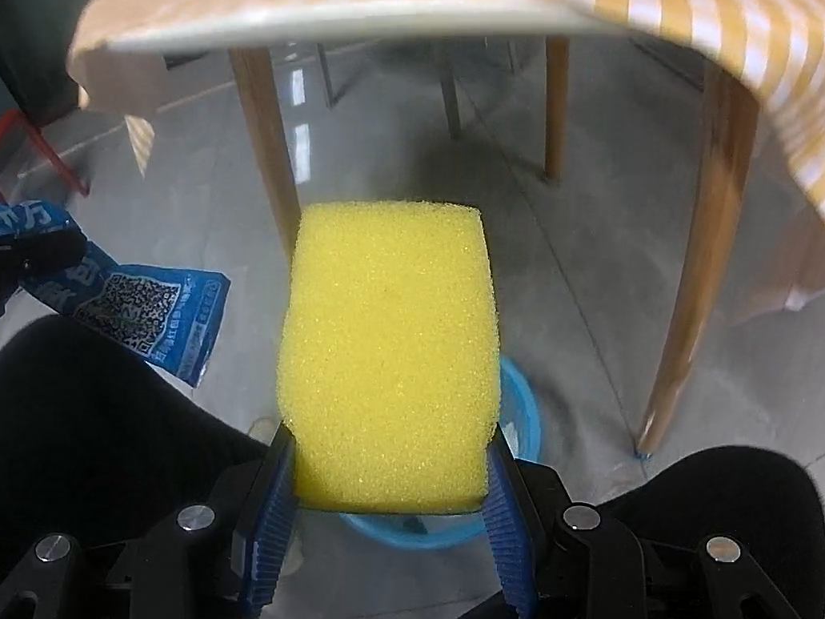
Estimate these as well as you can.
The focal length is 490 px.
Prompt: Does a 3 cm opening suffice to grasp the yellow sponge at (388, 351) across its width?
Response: no

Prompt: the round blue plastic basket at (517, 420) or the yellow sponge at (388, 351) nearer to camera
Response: the yellow sponge

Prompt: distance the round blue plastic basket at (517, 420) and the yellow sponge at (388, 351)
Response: 0.578 m

